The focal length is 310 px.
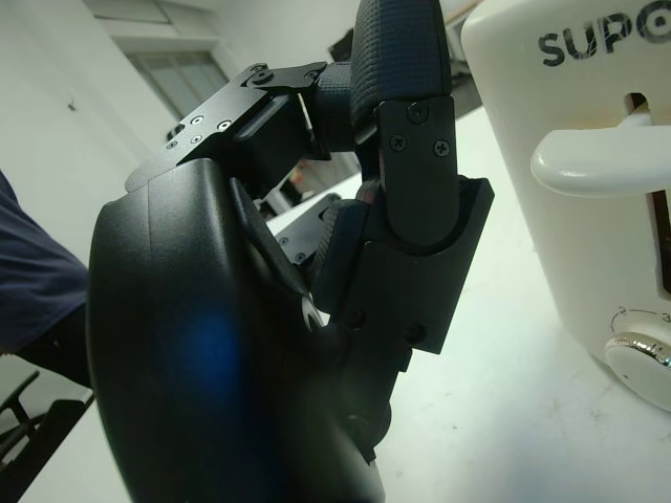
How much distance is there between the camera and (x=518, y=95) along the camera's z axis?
0.078 m

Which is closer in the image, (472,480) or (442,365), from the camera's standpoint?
(472,480)

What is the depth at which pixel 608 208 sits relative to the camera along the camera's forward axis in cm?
8.0

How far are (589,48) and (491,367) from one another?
0.509 feet

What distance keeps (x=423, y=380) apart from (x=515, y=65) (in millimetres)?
171

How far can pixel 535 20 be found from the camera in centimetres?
6.3

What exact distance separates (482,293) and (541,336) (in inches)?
1.99

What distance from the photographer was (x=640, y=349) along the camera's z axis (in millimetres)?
86

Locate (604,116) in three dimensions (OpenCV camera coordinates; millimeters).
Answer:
(59, -27, 65)

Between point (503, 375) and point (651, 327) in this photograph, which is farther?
point (503, 375)

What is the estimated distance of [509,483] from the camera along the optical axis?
0.408 feet

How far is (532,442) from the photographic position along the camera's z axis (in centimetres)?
13.0

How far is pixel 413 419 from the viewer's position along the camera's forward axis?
0.173m

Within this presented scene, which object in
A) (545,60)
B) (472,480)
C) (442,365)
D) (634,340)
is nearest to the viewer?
(545,60)

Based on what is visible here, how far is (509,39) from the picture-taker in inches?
2.75

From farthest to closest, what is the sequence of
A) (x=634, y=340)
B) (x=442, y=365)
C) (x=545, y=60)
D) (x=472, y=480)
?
1. (x=442, y=365)
2. (x=472, y=480)
3. (x=634, y=340)
4. (x=545, y=60)

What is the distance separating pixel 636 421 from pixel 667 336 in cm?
5.6

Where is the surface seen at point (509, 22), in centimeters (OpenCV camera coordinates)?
(4.0, -4.8, 6.7)

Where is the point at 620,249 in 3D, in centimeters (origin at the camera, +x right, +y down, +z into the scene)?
(8.0, 0.2, 8.4)

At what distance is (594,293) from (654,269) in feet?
0.091

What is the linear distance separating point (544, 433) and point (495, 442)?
2.1 cm

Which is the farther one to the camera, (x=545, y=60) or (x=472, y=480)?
(x=472, y=480)

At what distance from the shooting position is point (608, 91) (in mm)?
61
